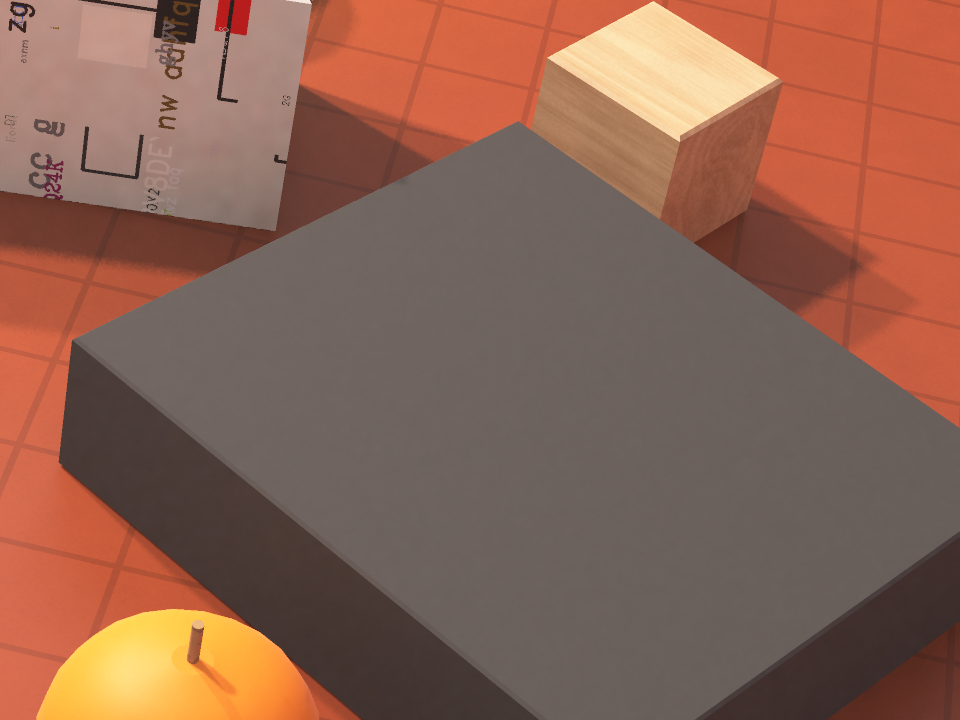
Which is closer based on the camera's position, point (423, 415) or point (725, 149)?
point (423, 415)

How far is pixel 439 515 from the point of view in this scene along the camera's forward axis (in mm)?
687

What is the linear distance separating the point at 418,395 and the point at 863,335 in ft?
0.537

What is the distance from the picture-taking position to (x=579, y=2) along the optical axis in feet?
3.057

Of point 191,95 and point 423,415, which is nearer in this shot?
point 423,415

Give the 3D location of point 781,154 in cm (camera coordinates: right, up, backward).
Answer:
(8.7, 5.9, -88.8)

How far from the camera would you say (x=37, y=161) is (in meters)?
0.807

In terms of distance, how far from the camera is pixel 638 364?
740mm

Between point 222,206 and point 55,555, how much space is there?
0.445 ft

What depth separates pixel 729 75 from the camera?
2.726 ft

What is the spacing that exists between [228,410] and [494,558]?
0.237 feet

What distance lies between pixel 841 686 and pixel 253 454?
0.146 meters

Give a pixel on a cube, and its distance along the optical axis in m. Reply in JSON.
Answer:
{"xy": [661, 117], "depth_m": 0.810}

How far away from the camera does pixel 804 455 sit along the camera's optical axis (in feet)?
2.377

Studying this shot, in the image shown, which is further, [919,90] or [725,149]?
[919,90]

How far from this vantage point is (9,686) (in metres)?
0.681

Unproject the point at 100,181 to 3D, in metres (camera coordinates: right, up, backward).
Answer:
(-0.100, 0.047, -0.811)

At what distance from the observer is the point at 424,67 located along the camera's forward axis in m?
0.891
